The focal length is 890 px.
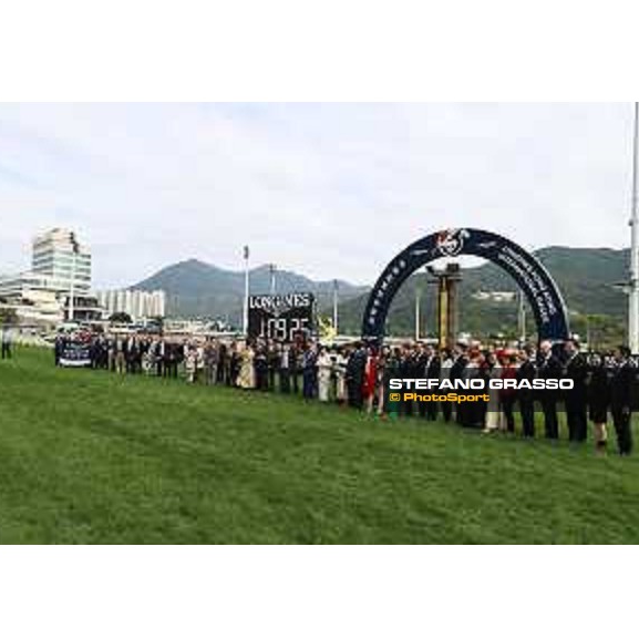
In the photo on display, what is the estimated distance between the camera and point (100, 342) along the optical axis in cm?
3588

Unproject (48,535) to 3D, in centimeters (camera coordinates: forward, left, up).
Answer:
(766, 233, -185)

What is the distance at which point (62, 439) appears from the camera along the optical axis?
44.0 ft

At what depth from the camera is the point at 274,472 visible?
438 inches

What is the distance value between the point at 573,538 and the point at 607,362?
303 inches

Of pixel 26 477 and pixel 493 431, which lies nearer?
pixel 26 477

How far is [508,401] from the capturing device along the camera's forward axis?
16.5 m

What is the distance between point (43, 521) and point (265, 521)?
2.03 metres

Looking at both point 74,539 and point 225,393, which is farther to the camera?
point 225,393

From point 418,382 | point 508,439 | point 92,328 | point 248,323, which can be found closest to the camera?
point 508,439

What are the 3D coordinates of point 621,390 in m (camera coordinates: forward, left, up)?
(14.29, -4.83, -1.13)

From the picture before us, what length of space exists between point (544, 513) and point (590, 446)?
5.78 meters

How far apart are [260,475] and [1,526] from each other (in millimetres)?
3658

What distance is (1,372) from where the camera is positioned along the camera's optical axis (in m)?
29.1

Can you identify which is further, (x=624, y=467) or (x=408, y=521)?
(x=624, y=467)

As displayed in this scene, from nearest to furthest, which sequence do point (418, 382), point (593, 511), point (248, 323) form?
point (593, 511)
point (418, 382)
point (248, 323)

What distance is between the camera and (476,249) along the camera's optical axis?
863 inches

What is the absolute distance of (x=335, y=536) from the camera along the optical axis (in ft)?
26.4

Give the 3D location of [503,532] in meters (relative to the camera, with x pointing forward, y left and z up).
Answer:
(8.42, -1.73, -2.00)

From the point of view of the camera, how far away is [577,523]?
887 centimetres

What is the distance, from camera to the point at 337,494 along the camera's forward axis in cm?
992

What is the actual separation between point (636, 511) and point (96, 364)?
2874cm

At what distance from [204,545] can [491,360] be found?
10424mm
